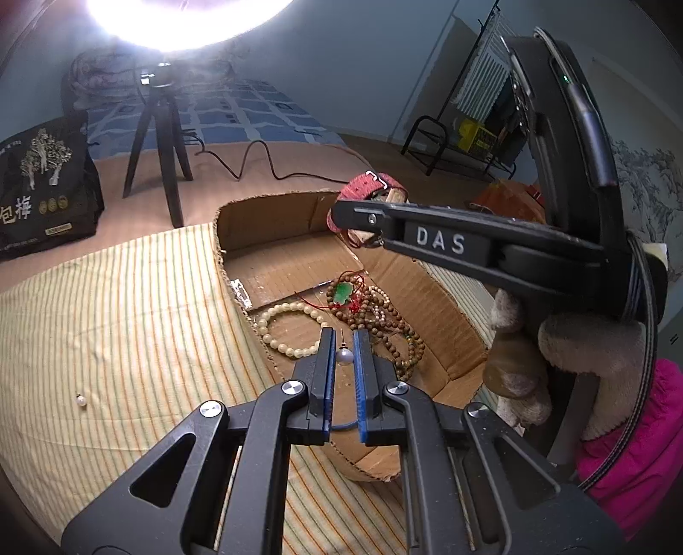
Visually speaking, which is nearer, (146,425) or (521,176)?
(146,425)

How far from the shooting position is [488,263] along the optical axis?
67 millimetres

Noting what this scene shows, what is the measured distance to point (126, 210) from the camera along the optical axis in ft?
0.855

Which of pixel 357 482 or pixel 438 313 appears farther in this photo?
pixel 438 313

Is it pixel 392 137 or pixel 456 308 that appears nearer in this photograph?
pixel 456 308

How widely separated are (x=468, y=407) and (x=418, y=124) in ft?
6.529

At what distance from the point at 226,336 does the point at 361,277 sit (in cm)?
16.1

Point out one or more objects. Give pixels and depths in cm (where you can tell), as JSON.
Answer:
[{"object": "cream bead bracelet", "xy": [281, 325]}, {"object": "striped cloth", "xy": [128, 320], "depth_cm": 17.7}, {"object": "pearl earring", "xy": [344, 355]}, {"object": "shallow cardboard box", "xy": [273, 222], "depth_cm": 28.1}, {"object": "ring light tripod", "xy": [166, 142]}, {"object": "rack", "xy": [443, 137]}]

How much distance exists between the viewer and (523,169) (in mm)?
2359

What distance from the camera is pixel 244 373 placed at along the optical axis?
192mm

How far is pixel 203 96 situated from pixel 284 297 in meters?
0.926

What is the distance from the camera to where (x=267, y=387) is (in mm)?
190

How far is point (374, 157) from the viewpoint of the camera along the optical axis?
159.8 cm

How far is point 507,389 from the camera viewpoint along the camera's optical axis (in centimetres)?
9.4

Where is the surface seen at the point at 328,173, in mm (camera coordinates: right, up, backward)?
(-28, 183, -482)

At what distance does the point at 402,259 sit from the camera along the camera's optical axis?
0.910 feet

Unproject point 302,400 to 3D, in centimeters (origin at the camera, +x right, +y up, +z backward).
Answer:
(-1.3, -4.1, -7.5)
